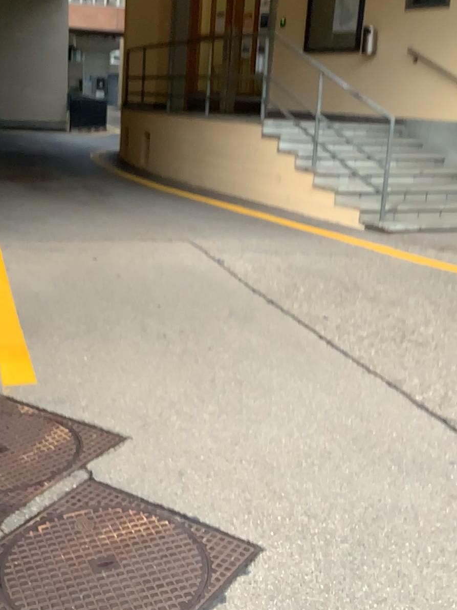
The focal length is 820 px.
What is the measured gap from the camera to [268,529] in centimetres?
271

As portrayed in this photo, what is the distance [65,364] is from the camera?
3.90 meters

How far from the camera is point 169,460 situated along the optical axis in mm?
3110

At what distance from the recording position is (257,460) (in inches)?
124

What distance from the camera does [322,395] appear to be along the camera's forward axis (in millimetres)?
3806

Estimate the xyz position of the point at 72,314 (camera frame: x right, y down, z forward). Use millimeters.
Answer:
(-869, 53, 4549)

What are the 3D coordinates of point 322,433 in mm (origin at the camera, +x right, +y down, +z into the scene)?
(381, 522, 3424)

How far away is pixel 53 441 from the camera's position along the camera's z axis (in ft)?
10.4

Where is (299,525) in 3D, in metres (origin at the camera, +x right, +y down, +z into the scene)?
(0.23, 0.72, 2.75)

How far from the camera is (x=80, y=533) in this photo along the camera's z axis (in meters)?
2.61

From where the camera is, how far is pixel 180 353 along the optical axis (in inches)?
163

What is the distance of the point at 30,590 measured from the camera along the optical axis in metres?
2.33
